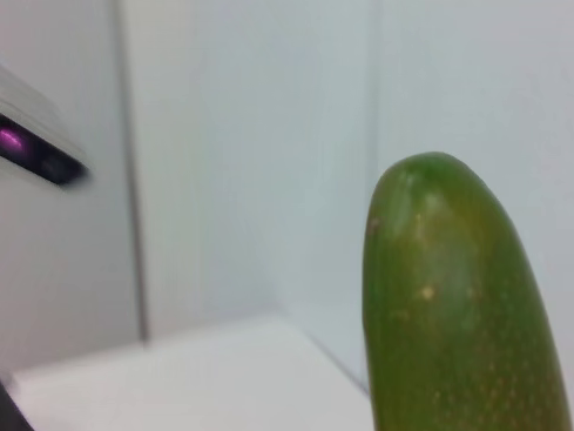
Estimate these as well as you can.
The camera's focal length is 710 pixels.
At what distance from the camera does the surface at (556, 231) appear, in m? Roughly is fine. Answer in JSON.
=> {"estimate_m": 0.41}
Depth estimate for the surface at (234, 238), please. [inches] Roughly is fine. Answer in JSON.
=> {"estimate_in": 36}
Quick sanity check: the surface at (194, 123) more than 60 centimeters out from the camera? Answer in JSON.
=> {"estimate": true}
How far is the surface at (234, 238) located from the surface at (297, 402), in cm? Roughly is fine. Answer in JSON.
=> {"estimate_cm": 28}
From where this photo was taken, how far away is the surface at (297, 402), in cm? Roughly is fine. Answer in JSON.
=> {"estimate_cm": 68}
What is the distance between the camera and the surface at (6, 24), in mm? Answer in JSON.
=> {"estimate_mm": 1115}
